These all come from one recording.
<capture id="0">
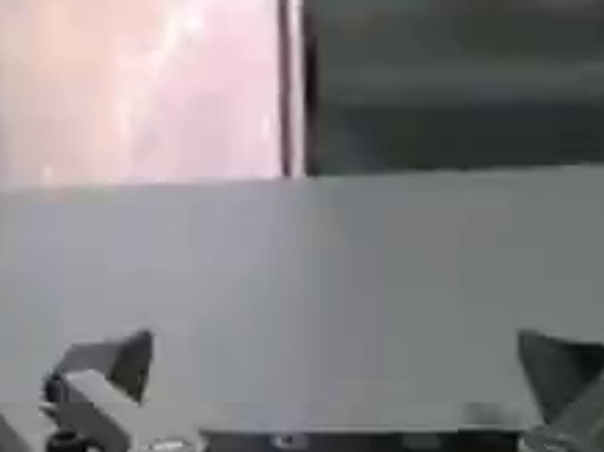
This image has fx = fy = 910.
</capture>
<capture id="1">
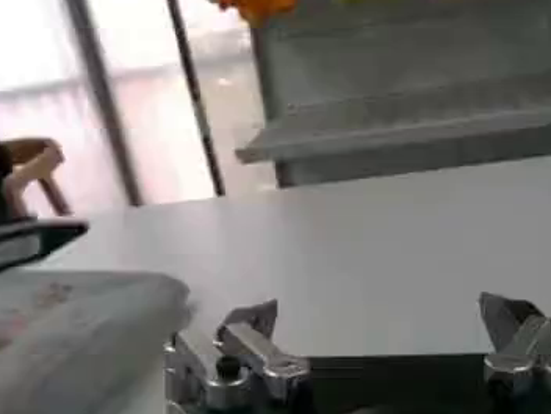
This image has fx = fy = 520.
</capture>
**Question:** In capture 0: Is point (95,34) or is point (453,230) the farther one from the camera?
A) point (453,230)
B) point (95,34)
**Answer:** B

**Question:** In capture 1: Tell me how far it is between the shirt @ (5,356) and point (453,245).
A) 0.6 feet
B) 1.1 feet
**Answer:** B

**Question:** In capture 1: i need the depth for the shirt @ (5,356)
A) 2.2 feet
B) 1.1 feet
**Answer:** B

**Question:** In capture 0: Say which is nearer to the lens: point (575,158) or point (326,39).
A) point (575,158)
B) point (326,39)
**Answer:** B

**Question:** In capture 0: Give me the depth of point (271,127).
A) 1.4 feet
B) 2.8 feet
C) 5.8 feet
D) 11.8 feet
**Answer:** C

